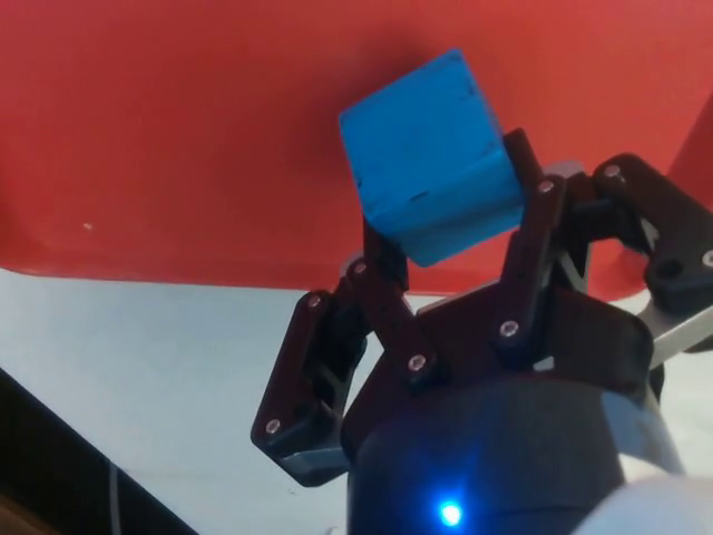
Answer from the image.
<question>How far back from the lens is the surface at column 286, row 511? Report lengths in millimetres.</question>
<answer>~645 millimetres</answer>
<question>Please give distance of the surface at column 159, row 336 from the surface at column 337, row 17. Report lengths in millimetres.</question>
<answer>~243 millimetres</answer>
<question>What's the camera depth reading for the surface at column 12, row 349? Report lengths in millimetres.</question>
<answer>~436 millimetres</answer>
<question>Tell me which of the surface at column 159, row 336 and the surface at column 176, row 448 sits nearer to the lens.</question>
<answer>the surface at column 159, row 336</answer>
<question>How far from the camera would you say the surface at column 152, row 406 is? Report lengths in millimetres.</question>
<answer>~495 millimetres</answer>
<question>The surface at column 230, row 391 or the surface at column 337, row 17, which one's closer?</question>
<answer>the surface at column 337, row 17</answer>
<question>What's the straight distance from the surface at column 286, row 511 over to the surface at column 176, row 448? Report lengths in millimetres.</question>
<answer>~152 millimetres</answer>
